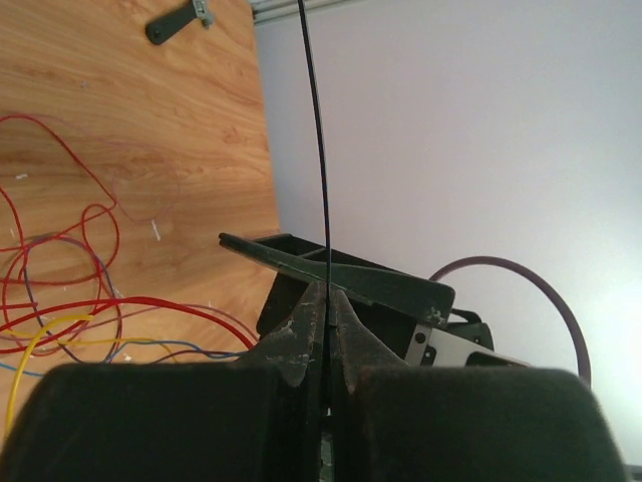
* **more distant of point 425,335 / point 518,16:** point 518,16
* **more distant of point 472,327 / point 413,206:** point 413,206
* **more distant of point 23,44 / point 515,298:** point 515,298
